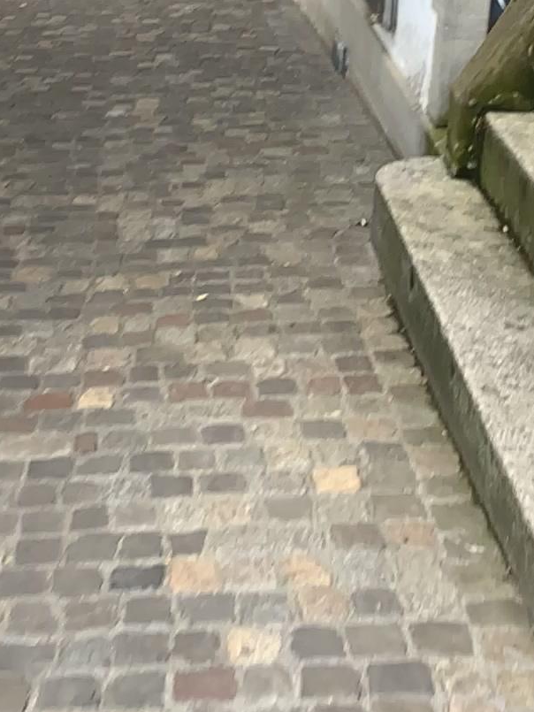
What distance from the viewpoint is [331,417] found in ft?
9.92

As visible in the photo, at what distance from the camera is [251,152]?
16.1ft

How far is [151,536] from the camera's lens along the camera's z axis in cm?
260

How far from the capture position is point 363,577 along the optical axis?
2.48m

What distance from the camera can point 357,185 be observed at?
14.8 feet

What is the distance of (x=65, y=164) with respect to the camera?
4830mm

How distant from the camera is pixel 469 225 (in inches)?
142

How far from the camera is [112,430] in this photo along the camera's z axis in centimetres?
299
